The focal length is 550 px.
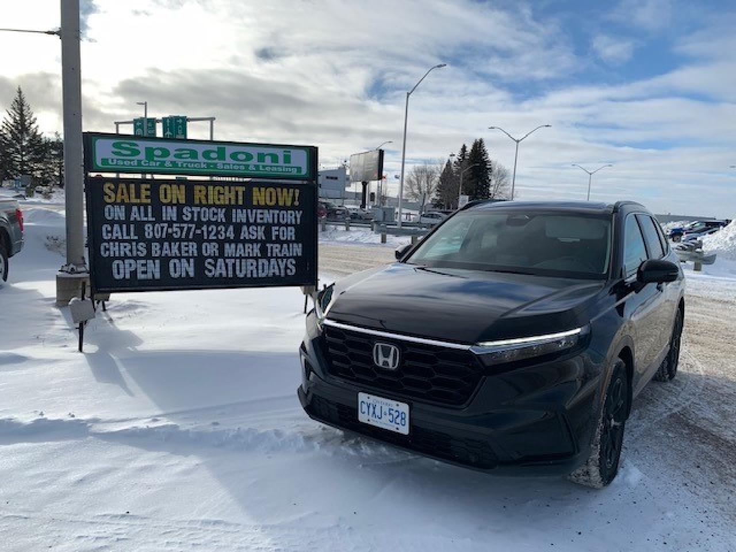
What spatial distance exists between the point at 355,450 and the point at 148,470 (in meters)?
1.31

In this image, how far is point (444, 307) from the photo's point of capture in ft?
10.3

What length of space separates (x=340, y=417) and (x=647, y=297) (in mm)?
2504

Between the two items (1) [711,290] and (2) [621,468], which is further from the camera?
(1) [711,290]

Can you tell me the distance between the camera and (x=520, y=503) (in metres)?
3.25

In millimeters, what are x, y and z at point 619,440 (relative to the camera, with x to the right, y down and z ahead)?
(1626, 1061, 3557)

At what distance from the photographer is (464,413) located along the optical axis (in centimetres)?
281

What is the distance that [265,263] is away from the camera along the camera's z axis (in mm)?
6508

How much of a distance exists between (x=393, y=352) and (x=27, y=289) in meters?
7.94

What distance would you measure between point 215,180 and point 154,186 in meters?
0.64

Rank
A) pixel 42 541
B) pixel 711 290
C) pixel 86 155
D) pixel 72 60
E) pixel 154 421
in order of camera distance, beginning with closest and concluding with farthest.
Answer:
pixel 42 541, pixel 154 421, pixel 86 155, pixel 72 60, pixel 711 290

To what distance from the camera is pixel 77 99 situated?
24.5 feet

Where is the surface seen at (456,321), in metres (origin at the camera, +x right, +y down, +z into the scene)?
(0.48, 0.25, 2.98)

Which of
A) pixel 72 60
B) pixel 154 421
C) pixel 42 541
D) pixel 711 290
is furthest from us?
pixel 711 290

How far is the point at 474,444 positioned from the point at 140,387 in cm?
309

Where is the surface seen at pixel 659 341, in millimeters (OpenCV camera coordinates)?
(2525, 570, 4762)

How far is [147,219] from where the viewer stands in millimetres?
5941

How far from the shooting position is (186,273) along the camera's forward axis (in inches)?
241

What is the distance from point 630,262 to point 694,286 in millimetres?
12268

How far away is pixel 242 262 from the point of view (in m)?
6.38

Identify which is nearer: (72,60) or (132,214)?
(132,214)

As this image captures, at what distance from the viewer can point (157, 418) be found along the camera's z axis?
13.3 ft

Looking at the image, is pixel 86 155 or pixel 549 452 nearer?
pixel 549 452
